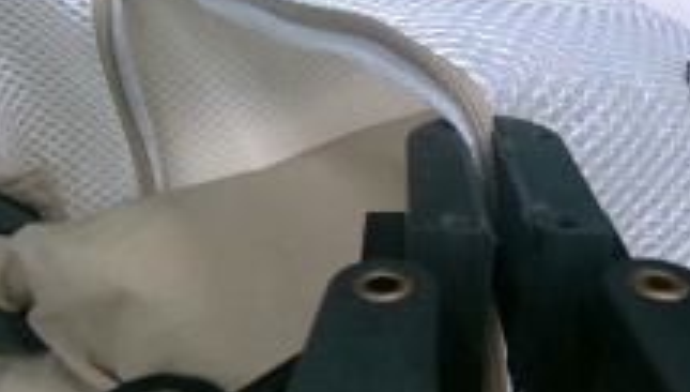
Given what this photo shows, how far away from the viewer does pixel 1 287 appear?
0.193 metres

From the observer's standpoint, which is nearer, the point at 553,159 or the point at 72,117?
the point at 553,159

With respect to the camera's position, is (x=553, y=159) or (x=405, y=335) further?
(x=553, y=159)

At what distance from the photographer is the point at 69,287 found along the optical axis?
18.0 centimetres

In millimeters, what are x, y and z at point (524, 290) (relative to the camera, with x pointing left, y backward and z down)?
(-20, -77, 10)

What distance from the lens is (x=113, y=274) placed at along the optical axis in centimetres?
17.7

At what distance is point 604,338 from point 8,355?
7.12 inches

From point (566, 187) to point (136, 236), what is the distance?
0.125 m

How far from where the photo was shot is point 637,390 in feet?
0.198

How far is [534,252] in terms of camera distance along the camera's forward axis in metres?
0.075

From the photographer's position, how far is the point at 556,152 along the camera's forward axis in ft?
0.307

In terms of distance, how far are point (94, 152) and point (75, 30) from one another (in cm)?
4.0

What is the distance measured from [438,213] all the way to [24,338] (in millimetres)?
157

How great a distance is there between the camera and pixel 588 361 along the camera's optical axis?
7.5 centimetres

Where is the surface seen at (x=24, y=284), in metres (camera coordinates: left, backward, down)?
(0.082, -0.191, 0.022)

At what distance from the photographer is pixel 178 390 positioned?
0.063m

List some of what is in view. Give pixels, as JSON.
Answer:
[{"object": "zipper", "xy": [444, 91]}, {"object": "garment", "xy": [219, 261]}]
